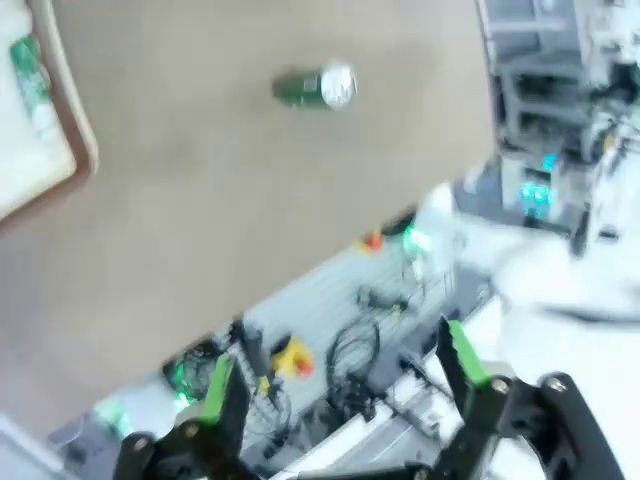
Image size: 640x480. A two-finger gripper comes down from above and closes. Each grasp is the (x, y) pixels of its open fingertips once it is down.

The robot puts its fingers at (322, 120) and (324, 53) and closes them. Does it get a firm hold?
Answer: Yes

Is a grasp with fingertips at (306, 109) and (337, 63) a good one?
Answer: Yes

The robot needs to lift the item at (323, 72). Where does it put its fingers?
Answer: [[323, 60], [325, 113]]

